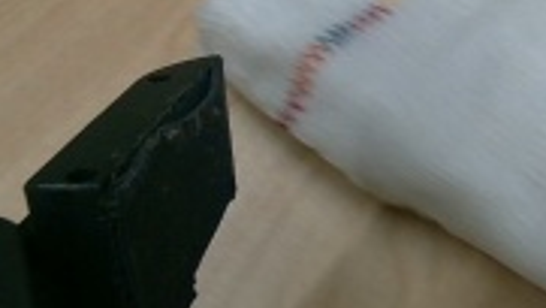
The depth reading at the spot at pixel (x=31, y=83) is 16.3 cm.
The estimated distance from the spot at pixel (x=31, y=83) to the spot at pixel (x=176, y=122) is 8.7 cm.
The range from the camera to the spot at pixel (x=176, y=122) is 8.8 cm.
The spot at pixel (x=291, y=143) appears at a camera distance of 14.5 cm.
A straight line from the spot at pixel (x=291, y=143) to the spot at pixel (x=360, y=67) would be 2.2 cm long.
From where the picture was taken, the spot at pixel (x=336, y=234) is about 13.5 cm away.
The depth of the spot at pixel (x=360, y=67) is 13.8 cm.
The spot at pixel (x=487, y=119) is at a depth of 13.1 cm.
